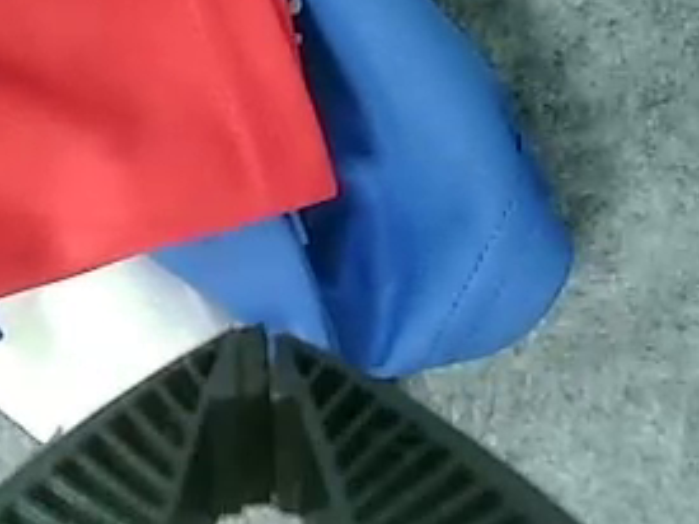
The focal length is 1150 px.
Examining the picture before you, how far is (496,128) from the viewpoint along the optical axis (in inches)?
9.20

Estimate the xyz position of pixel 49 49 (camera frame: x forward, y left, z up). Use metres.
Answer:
(0.215, 0.057, 0.040)

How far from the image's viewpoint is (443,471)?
0.107 m

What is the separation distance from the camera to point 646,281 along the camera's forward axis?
0.879ft

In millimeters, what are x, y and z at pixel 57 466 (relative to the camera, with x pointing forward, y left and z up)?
(107, 27, -19)

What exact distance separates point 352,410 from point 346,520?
20mm

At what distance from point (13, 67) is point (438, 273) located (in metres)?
0.096

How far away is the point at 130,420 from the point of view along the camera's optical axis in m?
0.115

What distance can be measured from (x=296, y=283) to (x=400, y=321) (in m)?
0.029

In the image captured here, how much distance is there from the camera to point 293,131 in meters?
0.228

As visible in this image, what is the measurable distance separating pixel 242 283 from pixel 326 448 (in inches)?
5.07

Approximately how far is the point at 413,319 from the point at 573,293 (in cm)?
4.5

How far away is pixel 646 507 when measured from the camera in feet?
0.883

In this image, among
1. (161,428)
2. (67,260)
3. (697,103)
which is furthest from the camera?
(697,103)

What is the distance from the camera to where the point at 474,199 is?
0.235m

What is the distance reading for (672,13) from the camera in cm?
26.5

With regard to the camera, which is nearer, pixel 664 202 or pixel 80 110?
pixel 80 110

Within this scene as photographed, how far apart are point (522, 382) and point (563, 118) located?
0.209 ft

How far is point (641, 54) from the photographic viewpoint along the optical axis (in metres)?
0.267

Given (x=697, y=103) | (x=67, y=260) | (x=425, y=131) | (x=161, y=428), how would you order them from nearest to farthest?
(x=161, y=428)
(x=67, y=260)
(x=425, y=131)
(x=697, y=103)

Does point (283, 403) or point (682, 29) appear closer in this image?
point (283, 403)

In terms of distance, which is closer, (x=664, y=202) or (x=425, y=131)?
(x=425, y=131)

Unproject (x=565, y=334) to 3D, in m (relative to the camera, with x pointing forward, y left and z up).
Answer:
(0.272, -0.051, -0.017)
